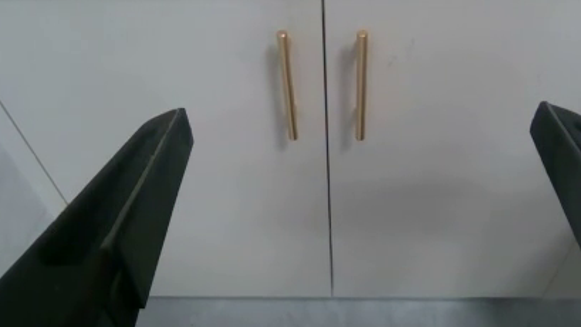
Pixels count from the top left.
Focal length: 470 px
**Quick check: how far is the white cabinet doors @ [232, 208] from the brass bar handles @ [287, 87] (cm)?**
23.6

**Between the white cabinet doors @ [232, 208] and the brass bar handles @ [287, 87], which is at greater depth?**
white cabinet doors

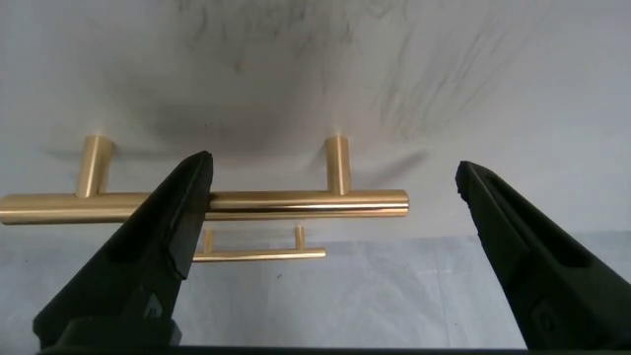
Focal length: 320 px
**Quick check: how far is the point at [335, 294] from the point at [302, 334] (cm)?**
7.3

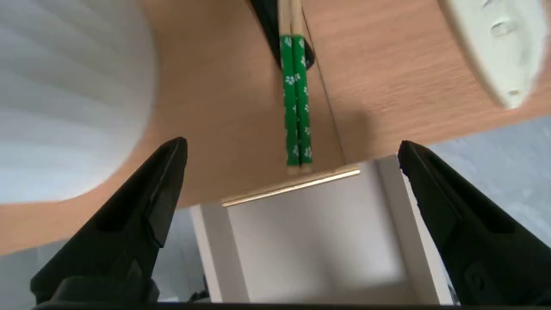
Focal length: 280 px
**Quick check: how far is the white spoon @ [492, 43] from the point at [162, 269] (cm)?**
104.9

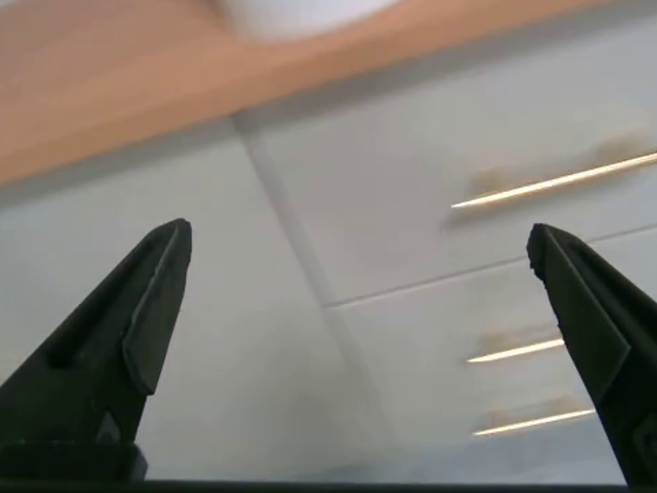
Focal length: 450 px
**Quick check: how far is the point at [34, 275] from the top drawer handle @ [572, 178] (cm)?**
40.9

